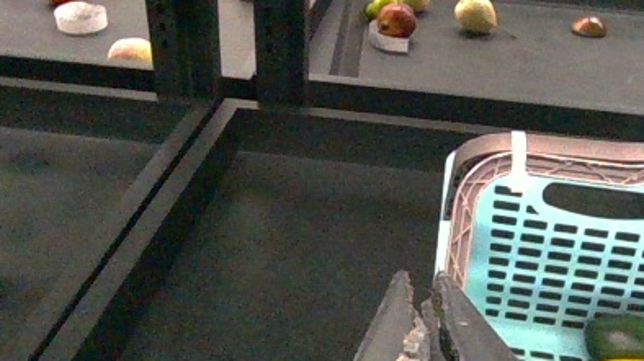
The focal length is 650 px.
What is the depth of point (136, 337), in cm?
62.3
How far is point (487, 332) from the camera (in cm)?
8.5
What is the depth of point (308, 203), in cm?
82.3
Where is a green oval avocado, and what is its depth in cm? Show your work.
Position in the image: (612, 335)
Opposite edges: (636, 359), (639, 318)
Size in the image = sqrt((639 - 636)^2 + (359 - 318)^2) = 41 px
Physical size: about 3.7 cm
Depth = focal length * physical size / size in the image = 650 * 3.7 / 41 = 58.7 cm
